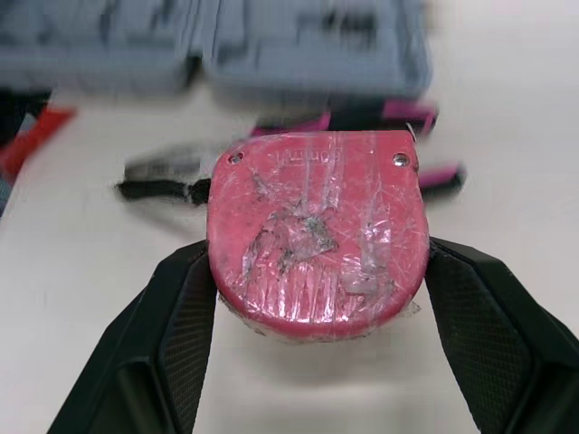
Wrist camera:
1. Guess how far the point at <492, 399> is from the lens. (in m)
0.068 m or so.
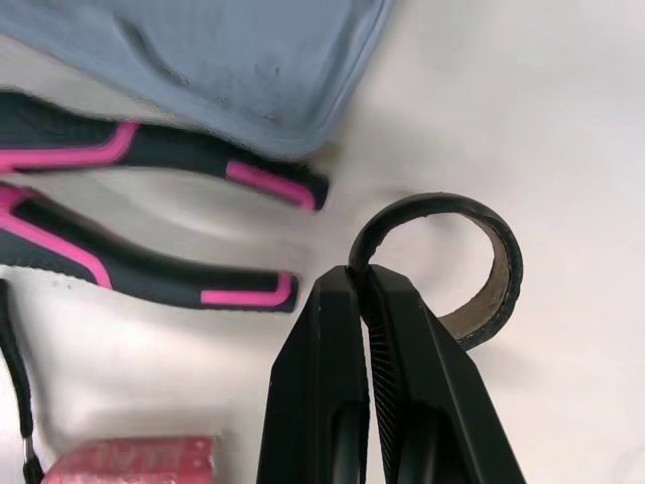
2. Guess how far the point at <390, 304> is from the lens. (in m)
0.076 m or so.
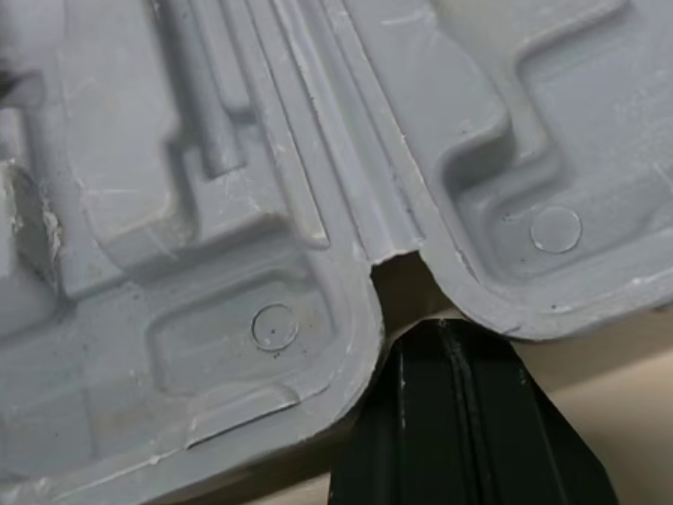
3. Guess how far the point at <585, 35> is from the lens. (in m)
0.101 m or so.
